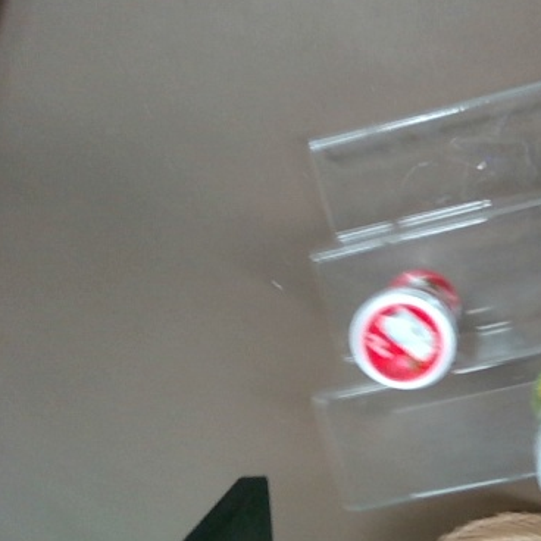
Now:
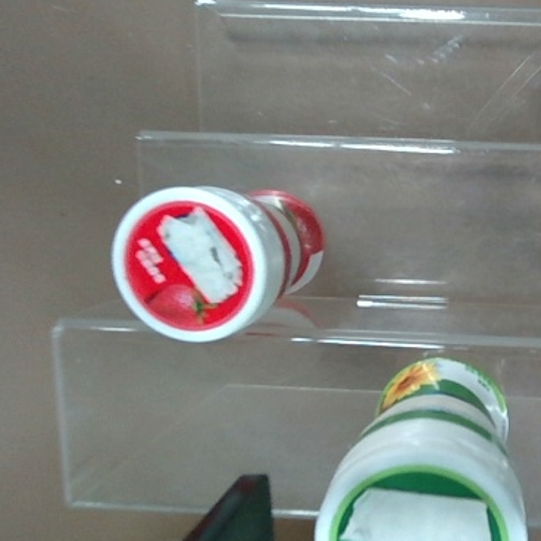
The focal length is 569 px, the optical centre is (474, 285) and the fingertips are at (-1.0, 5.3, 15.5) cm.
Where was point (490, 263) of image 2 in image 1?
out of view
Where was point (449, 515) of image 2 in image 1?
out of view
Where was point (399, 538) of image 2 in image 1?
out of view
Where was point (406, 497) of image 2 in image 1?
out of view
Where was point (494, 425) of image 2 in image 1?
out of view
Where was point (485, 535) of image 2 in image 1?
out of view
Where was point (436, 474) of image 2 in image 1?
out of view
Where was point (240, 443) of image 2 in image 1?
[451, 444]
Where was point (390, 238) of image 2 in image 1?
[501, 281]
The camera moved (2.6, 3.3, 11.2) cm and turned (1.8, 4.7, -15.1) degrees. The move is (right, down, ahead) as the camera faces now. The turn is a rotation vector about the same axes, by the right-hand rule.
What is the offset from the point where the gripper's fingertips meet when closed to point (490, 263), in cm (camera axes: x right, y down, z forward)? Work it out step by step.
Same point in image 1: out of view, so can't triangulate
Depth by eye ≈ 36.3 cm
Right of the camera = (x − centre x) × depth / focal length = (490 − 474) × 36.3 / 569 = 1.0 cm
Down from the camera = (y − centre y) × depth / focal length = (263 − 285) × 36.3 / 569 = -1.4 cm
Offset = (right, down, depth) − fingertips = (1.0, -1.4, 36.3) − (-1.0, 5.3, 15.5) = (2.0, -6.7, 20.8) cm
Between the fingers? no
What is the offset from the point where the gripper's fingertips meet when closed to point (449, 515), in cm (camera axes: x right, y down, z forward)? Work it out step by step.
Same point in image 1: out of view, so can't triangulate
Depth by eye ≈ 14.2 cm
Right of the camera = (x − centre x) × depth / focal length = (449 − 474) × 14.2 / 569 = -0.6 cm
Down from the camera = (y − centre y) × depth / focal length = (515 − 285) × 14.2 / 569 = 5.7 cm
Offset = (right, down, depth) − fingertips = (-0.6, 5.7, 14.2) − (-1.0, 5.3, 15.5) = (0.4, 0.4, -1.3) cm
Between the fingers? yes
